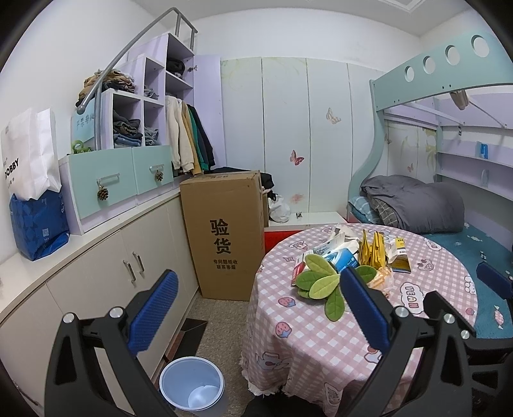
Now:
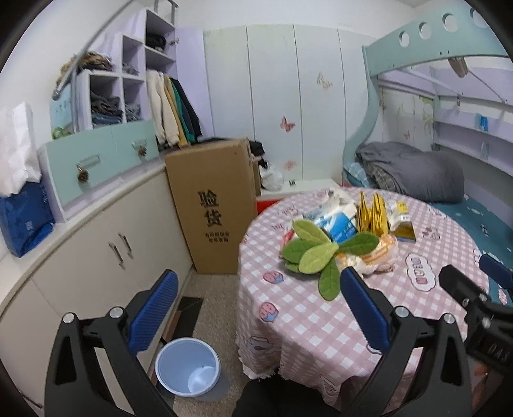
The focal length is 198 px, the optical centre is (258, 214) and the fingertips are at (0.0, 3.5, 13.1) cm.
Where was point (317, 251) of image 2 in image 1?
[325, 281]
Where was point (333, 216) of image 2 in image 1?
[339, 251]
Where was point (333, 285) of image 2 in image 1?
[337, 309]
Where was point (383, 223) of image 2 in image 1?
[381, 257]
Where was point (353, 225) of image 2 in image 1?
[355, 259]
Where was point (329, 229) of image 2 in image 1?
[335, 263]
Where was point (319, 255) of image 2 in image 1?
[326, 284]
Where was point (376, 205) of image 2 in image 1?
[376, 241]
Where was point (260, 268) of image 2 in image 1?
[275, 294]
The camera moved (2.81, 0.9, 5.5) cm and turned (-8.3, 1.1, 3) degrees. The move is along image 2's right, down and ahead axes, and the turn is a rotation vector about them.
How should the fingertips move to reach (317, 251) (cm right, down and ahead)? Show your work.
Same point in image 1: (325, 281)
Lens distortion: small
With the camera's turn undone = (325, 281) rotated by (8.3, -1.1, -3) degrees = (321, 247)
Shift in x = 321 - 317 = 4 px, too small to triangulate
Estimated depth: about 26.8 cm
Right of the camera: about 8.4 cm
Down from the camera: about 5.2 cm
Offset = (right, down, depth) - fingertips = (8.4, 5.2, 26.8) - (0.0, 3.5, 13.1) = (8.4, 1.7, 13.7) cm
If I closed now, would that point be between the fingertips? no
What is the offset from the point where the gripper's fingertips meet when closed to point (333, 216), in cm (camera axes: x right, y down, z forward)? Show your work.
Same point in image 1: (339, 251)
Lens distortion: small
With the camera's turn undone = (339, 251) rotated by (8.3, -1.1, -3) degrees = (334, 218)
Shift in y = 218 - 216 = 2 px, too small to triangulate
Estimated depth: about 32.1 cm
Right of the camera: about 12.9 cm
Down from the camera: about 0.3 cm
Offset = (right, down, depth) - fingertips = (12.9, 0.3, 32.1) - (0.0, 3.5, 13.1) = (12.9, -3.2, 19.0) cm
If I closed now, would that point be between the fingertips? no
